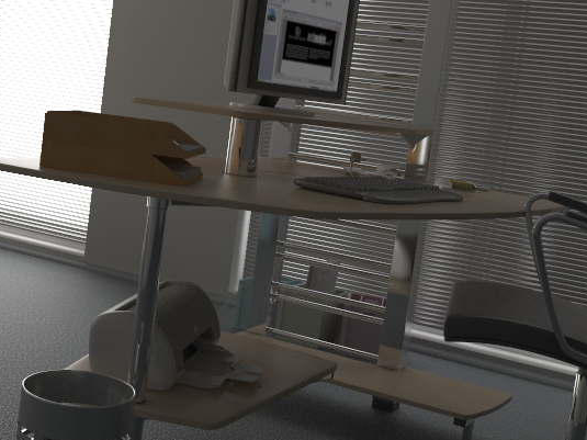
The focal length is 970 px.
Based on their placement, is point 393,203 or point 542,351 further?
point 393,203

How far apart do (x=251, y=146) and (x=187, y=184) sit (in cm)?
40

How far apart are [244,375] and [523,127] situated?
1995mm

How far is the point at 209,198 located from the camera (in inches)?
72.2

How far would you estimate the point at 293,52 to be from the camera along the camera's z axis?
106 inches

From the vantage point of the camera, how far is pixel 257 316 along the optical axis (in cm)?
328

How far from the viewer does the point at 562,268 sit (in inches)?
149

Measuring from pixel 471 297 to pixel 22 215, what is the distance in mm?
3186

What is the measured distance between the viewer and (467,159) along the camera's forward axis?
3.90m

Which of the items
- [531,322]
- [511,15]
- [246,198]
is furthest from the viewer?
[511,15]

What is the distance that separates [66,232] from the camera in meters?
4.85

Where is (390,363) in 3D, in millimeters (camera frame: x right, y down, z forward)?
(298, 447, 3097)

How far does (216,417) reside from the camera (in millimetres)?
1975

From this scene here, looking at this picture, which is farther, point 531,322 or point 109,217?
point 109,217

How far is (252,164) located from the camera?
238cm

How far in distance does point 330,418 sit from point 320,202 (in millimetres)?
1144

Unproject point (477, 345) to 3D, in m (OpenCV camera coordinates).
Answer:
(0.73, 0.50, 3.98)

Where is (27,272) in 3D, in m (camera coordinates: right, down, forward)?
(-1.21, 0.24, 4.35)

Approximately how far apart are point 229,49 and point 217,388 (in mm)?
911

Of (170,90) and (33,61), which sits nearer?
(170,90)

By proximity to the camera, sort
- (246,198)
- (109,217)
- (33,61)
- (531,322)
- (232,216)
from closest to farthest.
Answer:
(246,198) < (531,322) < (232,216) < (109,217) < (33,61)

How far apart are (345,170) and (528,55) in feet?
3.98

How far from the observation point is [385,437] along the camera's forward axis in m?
2.87
